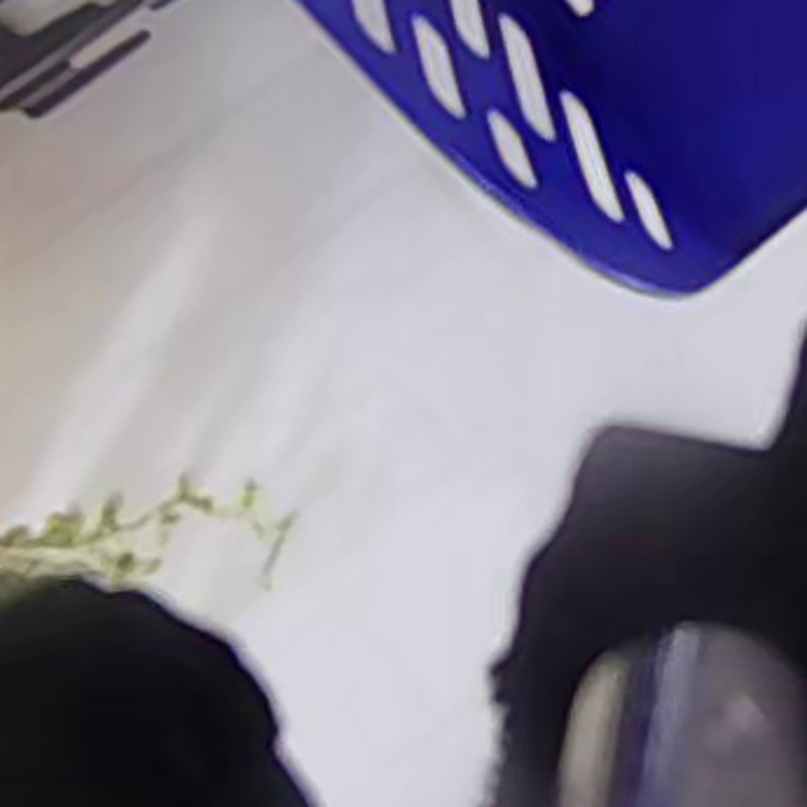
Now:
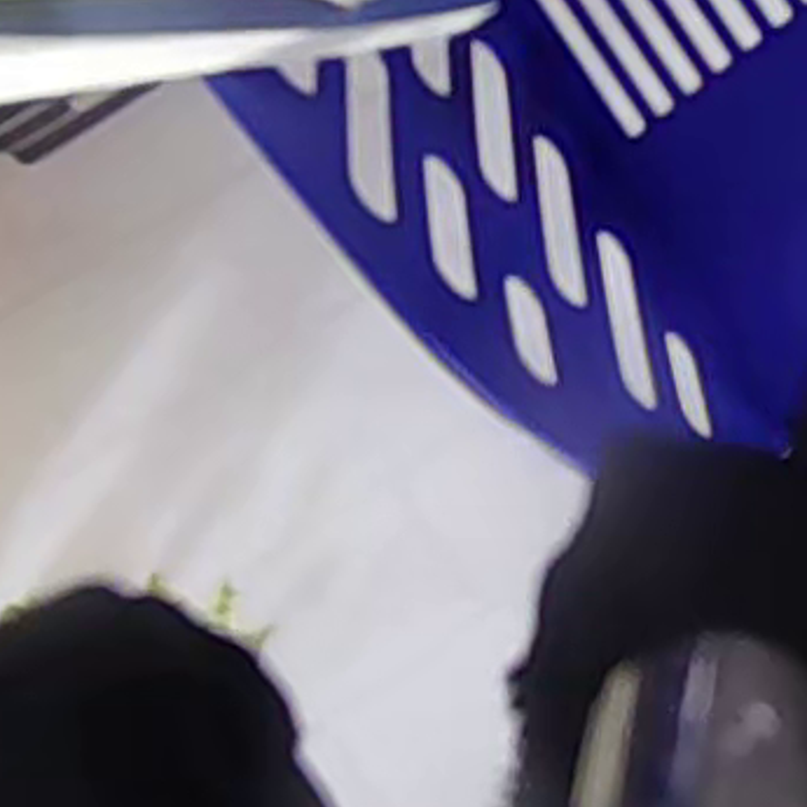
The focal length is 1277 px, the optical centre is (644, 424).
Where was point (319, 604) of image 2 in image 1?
[335, 491]
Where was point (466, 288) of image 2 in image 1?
[457, 111]
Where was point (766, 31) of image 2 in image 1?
out of view
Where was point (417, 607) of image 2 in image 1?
[425, 492]
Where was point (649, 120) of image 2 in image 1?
out of view
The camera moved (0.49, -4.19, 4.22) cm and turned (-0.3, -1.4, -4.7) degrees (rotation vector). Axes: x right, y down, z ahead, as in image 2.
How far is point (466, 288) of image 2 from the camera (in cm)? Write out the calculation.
Match in image 1: (457, 111)
Lens distortion: small
Without the rotation = (457, 111) rotated by (0.3, 1.4, 4.7) degrees = (515, 92)
Shift in y = 92 - 288 = -196 px
Pixels from centre = 92 - 424 = -332 px
Depth = (focal length · move down - pixels from centre · move ahead) / shift = (1277 · (-4.19) - (-332) · 4.22) / (-196) = (-5350.63 - (-1401.04)) / (-196) = -3949.59 / (-196) = 20.2 cm
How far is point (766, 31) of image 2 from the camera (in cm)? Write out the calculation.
Match in image 1: out of view, so can't triangulate
Estimated depth ≈ 27.8 cm
